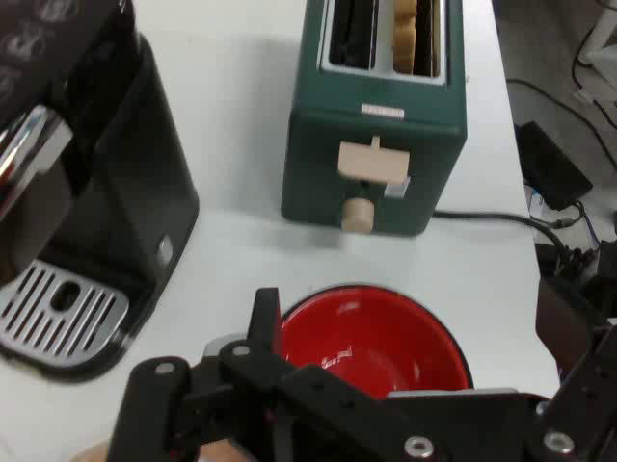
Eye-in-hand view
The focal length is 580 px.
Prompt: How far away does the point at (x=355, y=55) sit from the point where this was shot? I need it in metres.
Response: 0.539 m

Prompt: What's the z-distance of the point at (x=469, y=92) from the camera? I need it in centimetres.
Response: 63.6 cm

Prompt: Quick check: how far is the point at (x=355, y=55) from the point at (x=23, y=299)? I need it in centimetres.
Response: 35.2 cm

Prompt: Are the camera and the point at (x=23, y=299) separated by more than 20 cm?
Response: yes

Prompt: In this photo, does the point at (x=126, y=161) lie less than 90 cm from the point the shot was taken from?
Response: yes

